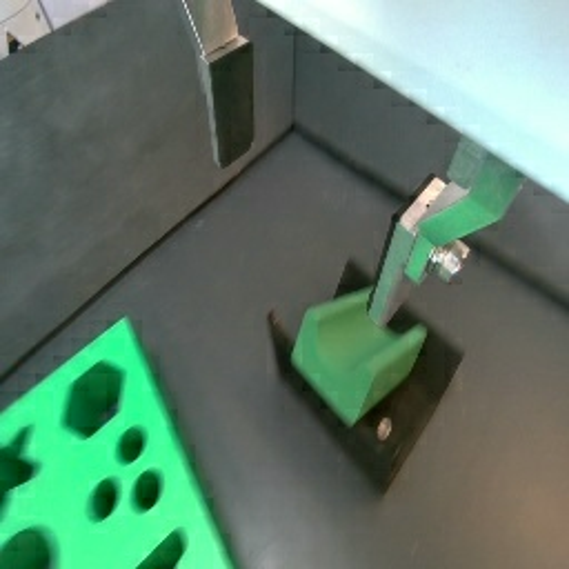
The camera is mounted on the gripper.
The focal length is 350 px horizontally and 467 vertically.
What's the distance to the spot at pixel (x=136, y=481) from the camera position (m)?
0.253 meters

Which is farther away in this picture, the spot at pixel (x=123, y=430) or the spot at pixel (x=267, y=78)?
the spot at pixel (x=267, y=78)

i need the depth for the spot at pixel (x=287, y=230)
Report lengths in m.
0.424 meters

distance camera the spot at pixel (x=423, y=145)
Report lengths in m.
0.402 meters

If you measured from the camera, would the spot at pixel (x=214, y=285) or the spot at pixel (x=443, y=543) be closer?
the spot at pixel (x=443, y=543)

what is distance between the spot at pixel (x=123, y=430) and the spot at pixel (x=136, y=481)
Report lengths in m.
0.034 meters

